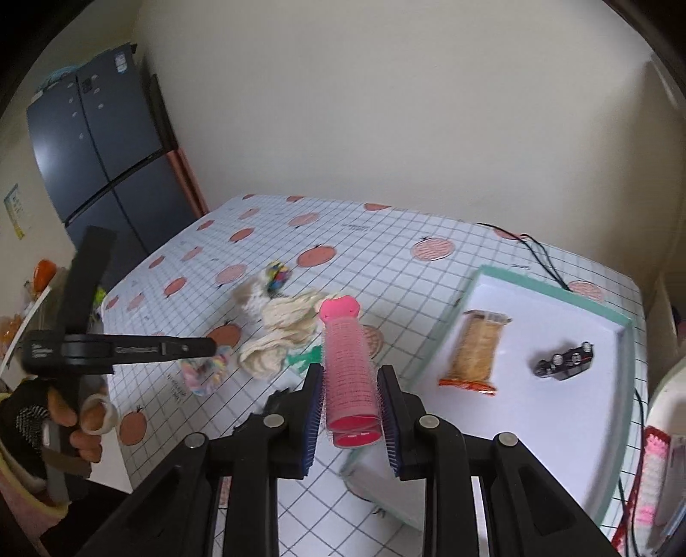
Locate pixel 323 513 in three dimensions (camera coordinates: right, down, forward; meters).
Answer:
(-0.021, 0.183, 0.174)

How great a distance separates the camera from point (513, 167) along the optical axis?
36.5 centimetres

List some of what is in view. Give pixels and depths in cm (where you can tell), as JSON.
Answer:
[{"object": "tray", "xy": [609, 326]}, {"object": "snack pack", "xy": [478, 349], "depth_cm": 22.8}, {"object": "pink roller", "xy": [346, 364], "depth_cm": 12.0}, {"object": "toy car", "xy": [564, 362], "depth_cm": 18.0}, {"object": "black cable", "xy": [561, 282]}]

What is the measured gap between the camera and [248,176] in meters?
0.974

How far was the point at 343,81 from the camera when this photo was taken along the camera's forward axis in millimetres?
448

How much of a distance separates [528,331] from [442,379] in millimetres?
123

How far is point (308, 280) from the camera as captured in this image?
0.416 m

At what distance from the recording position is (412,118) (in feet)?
1.409

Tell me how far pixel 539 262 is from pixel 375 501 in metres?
0.385

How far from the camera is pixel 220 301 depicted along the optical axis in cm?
43.3

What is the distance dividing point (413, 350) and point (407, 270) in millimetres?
142

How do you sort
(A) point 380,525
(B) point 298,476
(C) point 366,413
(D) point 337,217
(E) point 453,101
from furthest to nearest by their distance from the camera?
(D) point 337,217 > (E) point 453,101 > (A) point 380,525 > (C) point 366,413 > (B) point 298,476

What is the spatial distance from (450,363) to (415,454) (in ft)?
0.663

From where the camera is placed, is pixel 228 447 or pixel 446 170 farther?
pixel 446 170

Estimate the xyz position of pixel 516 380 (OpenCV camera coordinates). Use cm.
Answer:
(16.9, 7.8, 21.6)

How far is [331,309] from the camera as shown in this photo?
0.169 metres

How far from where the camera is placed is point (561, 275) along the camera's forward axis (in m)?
0.296

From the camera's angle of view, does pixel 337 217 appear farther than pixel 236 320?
Yes
